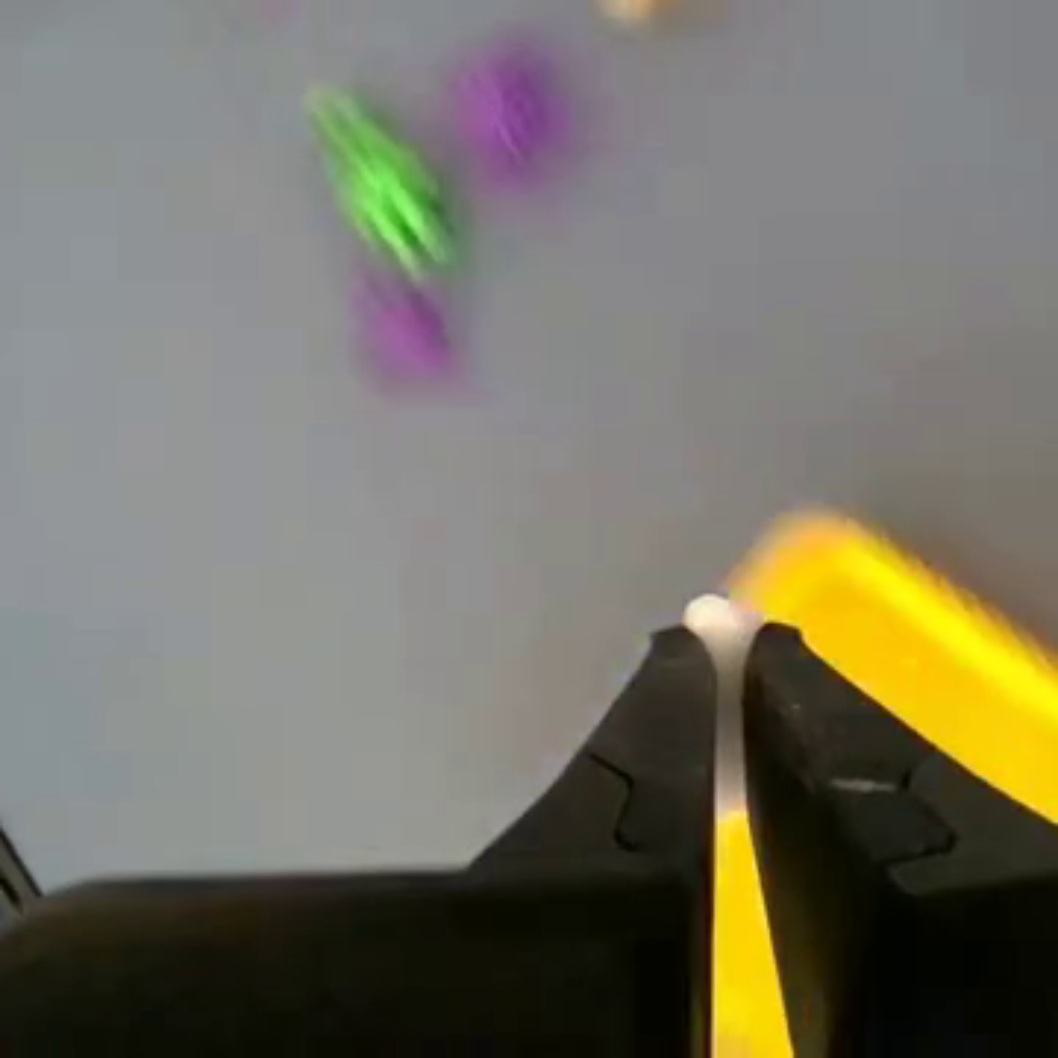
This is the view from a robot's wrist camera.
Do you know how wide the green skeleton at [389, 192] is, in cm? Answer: 1.9 cm.
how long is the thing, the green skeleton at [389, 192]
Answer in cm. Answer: 4.5 cm.
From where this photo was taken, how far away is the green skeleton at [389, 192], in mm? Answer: 199 mm.
